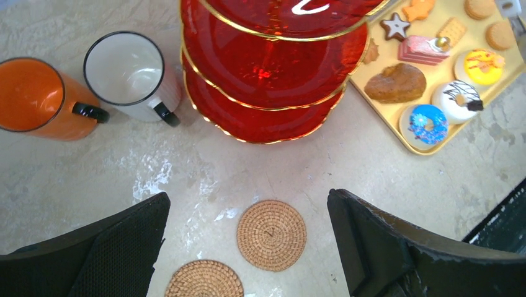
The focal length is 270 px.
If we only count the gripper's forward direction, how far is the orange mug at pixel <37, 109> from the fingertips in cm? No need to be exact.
20 cm

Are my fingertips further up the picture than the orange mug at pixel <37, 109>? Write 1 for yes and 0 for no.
0

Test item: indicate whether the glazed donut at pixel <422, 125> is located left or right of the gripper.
Right

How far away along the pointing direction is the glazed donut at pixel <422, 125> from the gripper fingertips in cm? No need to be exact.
20 cm

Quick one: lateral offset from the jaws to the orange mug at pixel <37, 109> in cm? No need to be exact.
Left: 30 cm

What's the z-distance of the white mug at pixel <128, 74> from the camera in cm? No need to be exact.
37 cm

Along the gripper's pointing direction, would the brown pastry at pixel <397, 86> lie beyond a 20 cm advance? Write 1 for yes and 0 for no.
1

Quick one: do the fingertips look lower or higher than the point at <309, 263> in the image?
Higher

